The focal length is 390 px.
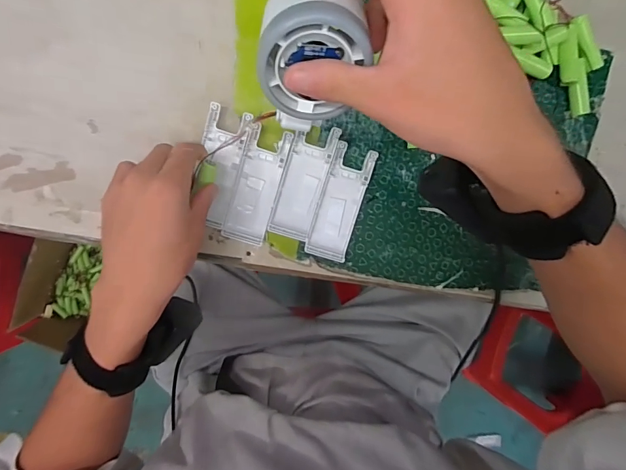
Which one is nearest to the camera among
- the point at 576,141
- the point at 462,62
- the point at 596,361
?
the point at 462,62

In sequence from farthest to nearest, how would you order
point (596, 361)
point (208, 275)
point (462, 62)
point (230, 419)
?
point (208, 275) > point (230, 419) > point (596, 361) > point (462, 62)

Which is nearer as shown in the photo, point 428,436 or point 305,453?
point 305,453

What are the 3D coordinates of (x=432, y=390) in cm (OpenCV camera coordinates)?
(16.7, 21.8, 55.2)

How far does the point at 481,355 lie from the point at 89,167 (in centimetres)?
107.2

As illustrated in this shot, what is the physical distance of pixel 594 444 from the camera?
0.255m

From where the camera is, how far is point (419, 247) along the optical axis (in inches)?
15.00

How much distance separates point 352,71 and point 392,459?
0.353m

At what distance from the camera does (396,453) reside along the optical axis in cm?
37.9

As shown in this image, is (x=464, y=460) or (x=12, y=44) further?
(x=464, y=460)

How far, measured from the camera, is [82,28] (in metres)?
0.325

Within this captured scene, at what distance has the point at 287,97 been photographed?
209mm

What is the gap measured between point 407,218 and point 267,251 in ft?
0.455

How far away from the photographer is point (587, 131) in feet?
1.202

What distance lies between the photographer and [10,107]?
1.086 ft

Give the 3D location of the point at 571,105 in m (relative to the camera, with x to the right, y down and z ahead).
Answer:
(0.234, -0.118, 0.364)

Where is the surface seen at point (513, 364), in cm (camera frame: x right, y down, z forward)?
(59.1, 38.4, 117.5)

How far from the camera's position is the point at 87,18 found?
1.065ft

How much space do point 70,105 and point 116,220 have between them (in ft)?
0.505

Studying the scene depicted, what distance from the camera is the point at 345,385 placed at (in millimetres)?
519

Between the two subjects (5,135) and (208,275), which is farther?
(208,275)

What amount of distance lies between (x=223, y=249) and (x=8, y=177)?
0.671 feet

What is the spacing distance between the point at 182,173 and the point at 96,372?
0.156 meters
